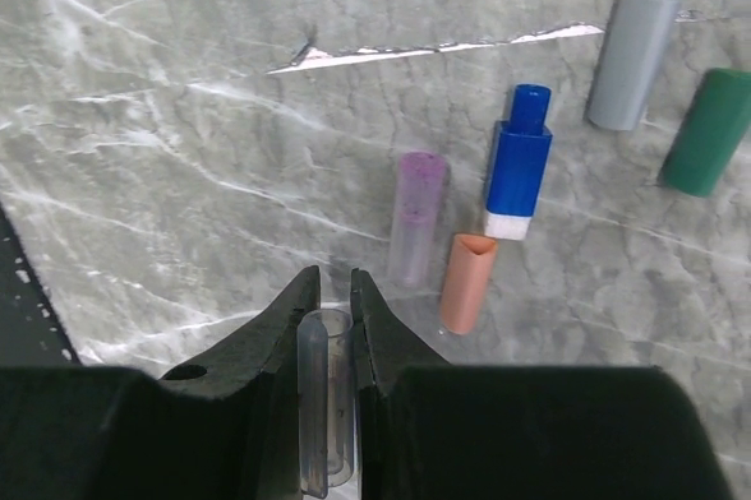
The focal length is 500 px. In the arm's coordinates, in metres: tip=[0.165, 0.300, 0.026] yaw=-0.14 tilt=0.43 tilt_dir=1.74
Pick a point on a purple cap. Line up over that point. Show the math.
Purple cap: pixel (423, 170)
Where the gripper would land: (341, 255)
Error right in the picture ≈ 0.025 m
Error up in the picture ≈ 0.031 m
Picture right, in the arm's axes = (cos(yaw), sin(yaw)) = (cos(-0.14), sin(-0.14)) = (0.990, -0.140)
Picture up, in the arm's axes = (-sin(yaw), cos(yaw)) = (0.140, 0.990)
Move = error right * picture right + error up * picture up = 0.025 * (0.990, -0.140) + 0.031 * (0.140, 0.990) = (0.029, 0.027) m
Target = tip + move = (0.165, 0.300) + (0.029, 0.027) = (0.194, 0.327) m
Distance to move = sqrt(0.029^2 + 0.027^2) = 0.040 m
Already lined up (within 0.02 m)? 0.040 >= 0.02, so no
